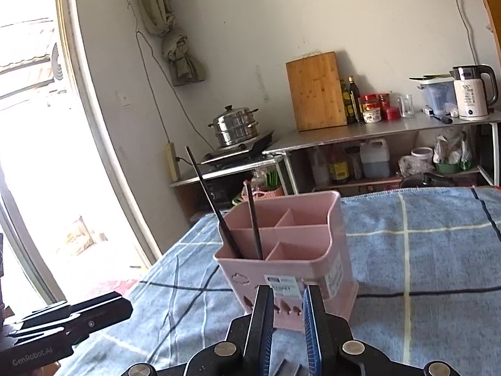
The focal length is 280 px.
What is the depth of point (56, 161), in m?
2.601
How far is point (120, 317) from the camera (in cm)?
18.1
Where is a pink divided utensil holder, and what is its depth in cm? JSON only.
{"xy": [301, 229], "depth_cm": 31.0}
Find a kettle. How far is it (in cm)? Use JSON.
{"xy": [470, 92], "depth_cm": 87.0}
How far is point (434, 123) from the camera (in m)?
1.040
